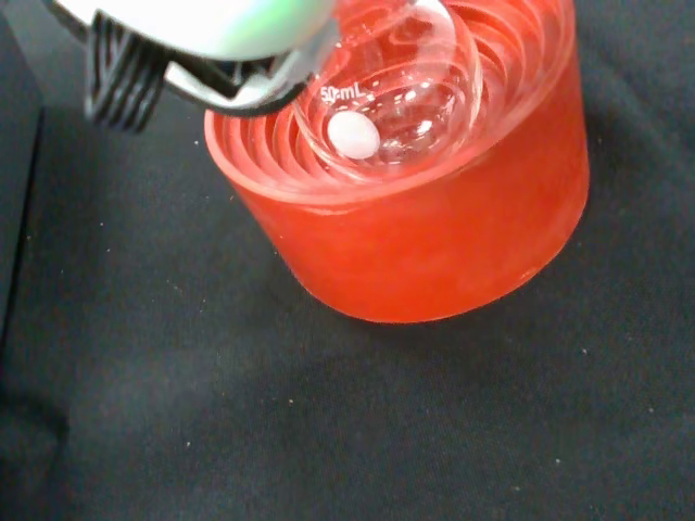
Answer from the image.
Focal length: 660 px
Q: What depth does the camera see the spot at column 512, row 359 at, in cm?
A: ~16.1 cm.
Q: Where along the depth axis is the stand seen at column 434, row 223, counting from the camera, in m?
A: ~0.146 m.
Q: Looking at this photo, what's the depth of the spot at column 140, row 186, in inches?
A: ~10.1 in.
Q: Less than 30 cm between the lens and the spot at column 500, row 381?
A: Yes.
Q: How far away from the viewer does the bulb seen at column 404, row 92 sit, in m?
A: ~0.162 m.
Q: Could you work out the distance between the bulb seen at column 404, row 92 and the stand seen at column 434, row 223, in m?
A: ~0.037 m.
